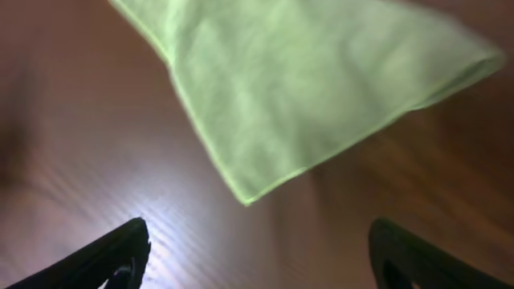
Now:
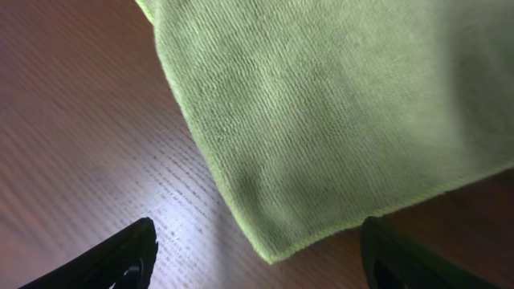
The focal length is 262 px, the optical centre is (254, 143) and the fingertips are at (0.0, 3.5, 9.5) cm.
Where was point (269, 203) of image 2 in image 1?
[242, 166]
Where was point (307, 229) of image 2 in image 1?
[268, 180]
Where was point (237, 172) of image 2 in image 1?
[224, 149]
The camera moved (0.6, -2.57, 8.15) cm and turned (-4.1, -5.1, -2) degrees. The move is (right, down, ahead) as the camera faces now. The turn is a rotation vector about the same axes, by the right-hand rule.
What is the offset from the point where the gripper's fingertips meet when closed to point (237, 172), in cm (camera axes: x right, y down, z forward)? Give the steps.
Match in image 1: (224, 149)
Lens distortion: small
Corrected for the turn = (224, 149) rotated by (4.1, 5.1, 2) degrees = (248, 130)
Disparity in y = 130 - 172 = -42 px
Pixels from centre = 130 - 143 = -13 px
Depth = (focal length * move down - pixels from centre * move ahead) / disparity = (262 * (-2.57) - (-13) * 8.15) / (-42) = (-673.34 - (-105.95)) / (-42) = -567.39 / (-42) = 13.5 cm
Right of the camera = (x - centre x) * depth / focal length = (237 - 254) * 13.5 / 262 = -0.9 cm
Down from the camera = (y - centre y) * depth / focal length = (172 - 143) * 13.5 / 262 = 1.5 cm
Offset = (right, down, depth) - fingertips = (-0.9, 1.5, 13.5) - (0.0, 3.5, 9.5) = (-0.9, -2.0, 4.0) cm
Would the fingertips close on that exact spot? no
